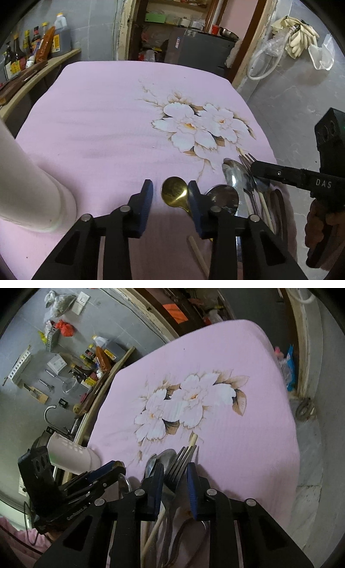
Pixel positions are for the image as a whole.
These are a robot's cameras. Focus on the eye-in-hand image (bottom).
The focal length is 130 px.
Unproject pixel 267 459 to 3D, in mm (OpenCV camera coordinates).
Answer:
(73, 20, 82)

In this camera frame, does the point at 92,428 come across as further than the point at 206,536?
Yes

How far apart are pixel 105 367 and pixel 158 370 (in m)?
0.629

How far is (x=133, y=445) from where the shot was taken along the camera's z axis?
19.2 centimetres

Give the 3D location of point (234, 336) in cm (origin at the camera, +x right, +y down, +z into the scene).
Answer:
(10.3, -16.3, 15.9)

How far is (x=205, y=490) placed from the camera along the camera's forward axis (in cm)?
8.0

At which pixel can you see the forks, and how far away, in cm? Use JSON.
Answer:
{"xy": [179, 462], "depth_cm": 12.3}

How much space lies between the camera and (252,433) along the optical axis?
0.326ft

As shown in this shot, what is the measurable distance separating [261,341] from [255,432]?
0.147 metres

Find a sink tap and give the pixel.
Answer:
(45, 413)

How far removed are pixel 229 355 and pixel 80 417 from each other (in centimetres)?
80.1

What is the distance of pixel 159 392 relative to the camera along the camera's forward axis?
0.215 meters

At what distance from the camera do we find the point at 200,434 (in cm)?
13.2

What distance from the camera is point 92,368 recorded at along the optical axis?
74.8 centimetres

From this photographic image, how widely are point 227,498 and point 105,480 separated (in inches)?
5.47

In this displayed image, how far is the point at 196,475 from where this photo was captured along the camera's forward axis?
96 millimetres

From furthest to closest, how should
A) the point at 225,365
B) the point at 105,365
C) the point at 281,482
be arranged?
the point at 105,365 → the point at 225,365 → the point at 281,482

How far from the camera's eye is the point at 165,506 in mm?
107

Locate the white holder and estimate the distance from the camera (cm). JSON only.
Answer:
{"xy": [71, 457], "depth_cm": 20.3}

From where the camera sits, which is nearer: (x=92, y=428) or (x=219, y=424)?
(x=219, y=424)
